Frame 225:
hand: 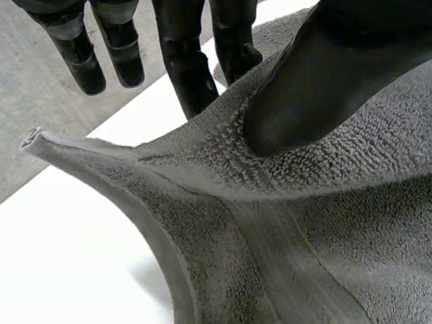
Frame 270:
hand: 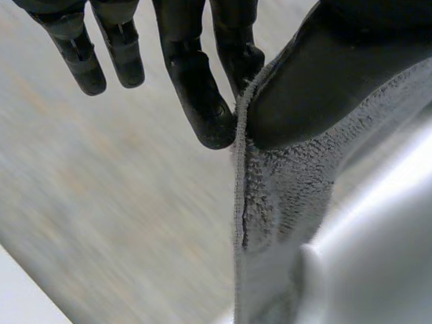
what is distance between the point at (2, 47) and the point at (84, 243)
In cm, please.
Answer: The straight-line distance between the point at (2, 47) and the point at (84, 243) is 41.6 cm.
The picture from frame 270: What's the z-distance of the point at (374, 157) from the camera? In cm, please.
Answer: The distance from the camera to the point at (374, 157) is 67.8 cm.
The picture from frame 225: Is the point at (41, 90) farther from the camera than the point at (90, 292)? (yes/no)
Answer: Yes
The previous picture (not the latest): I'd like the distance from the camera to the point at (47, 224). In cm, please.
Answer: The distance from the camera to the point at (47, 224) is 46.9 cm.
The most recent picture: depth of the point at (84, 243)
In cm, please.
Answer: The range from the camera to the point at (84, 243) is 60.3 cm.
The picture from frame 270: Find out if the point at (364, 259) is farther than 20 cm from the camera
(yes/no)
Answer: Yes
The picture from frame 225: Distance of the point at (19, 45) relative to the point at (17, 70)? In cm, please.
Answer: The direct distance between the point at (17, 70) and the point at (19, 45) works out to 4.6 cm.
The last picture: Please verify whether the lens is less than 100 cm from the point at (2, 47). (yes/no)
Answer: Yes
